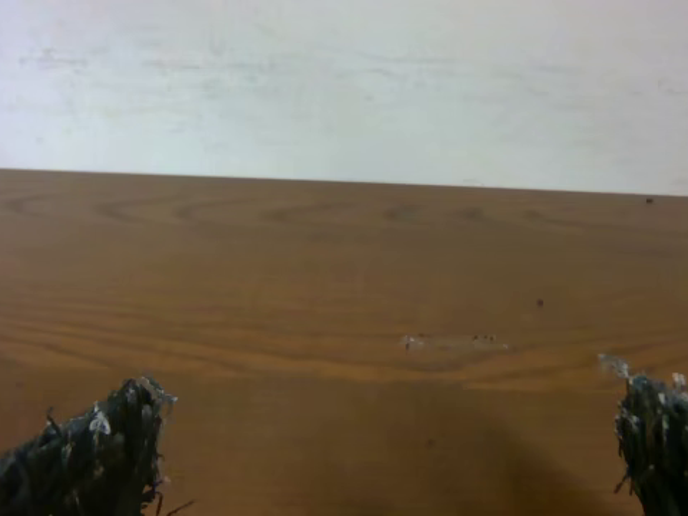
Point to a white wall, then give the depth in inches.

(383, 72), 21 in

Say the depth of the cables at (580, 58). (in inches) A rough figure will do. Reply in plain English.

I can't tell, because I don't see any cables.

